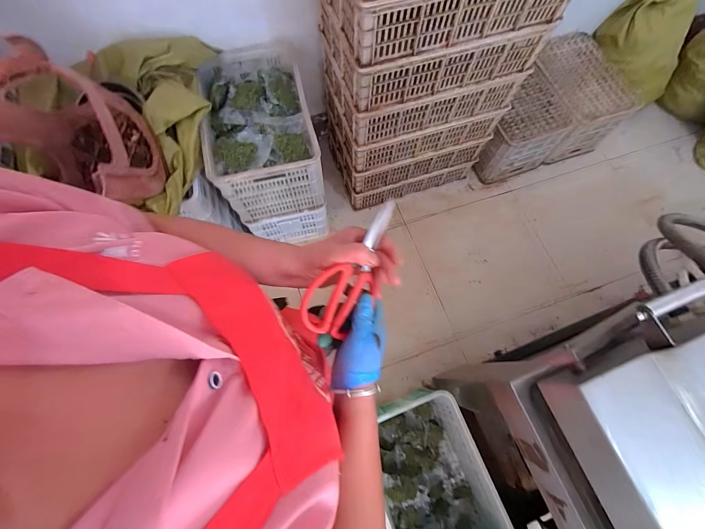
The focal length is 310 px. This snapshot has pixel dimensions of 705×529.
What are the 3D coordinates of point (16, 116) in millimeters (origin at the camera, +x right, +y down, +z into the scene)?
(-850, -374, 773)

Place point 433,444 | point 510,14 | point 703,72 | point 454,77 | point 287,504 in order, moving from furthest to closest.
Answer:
point 703,72 → point 433,444 → point 454,77 → point 510,14 → point 287,504

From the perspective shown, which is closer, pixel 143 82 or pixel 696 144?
pixel 143 82

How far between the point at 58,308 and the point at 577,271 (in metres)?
1.900

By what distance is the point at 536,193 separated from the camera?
1.684 m

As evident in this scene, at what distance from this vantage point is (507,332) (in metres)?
1.383

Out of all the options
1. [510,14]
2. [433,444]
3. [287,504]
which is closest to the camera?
[287,504]

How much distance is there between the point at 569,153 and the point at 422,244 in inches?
39.34

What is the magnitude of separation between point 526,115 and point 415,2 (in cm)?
98.9

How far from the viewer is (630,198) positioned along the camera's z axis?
5.544ft

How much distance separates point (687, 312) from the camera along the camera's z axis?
53.7 centimetres

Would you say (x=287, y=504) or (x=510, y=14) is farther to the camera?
(x=510, y=14)

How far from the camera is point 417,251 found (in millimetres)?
1555

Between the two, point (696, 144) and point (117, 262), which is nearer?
point (117, 262)

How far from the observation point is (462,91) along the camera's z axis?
1030 mm

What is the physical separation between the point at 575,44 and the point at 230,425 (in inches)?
88.54

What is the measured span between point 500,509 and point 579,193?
1639 mm

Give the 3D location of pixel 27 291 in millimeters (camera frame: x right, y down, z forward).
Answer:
(-162, 13, 153)

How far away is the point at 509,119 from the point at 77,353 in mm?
1696

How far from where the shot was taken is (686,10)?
145.5 cm

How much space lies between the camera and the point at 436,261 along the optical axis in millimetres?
1539

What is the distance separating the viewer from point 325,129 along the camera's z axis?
1.629 metres

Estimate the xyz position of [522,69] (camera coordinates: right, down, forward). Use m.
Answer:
(0.578, -0.666, 1.042)
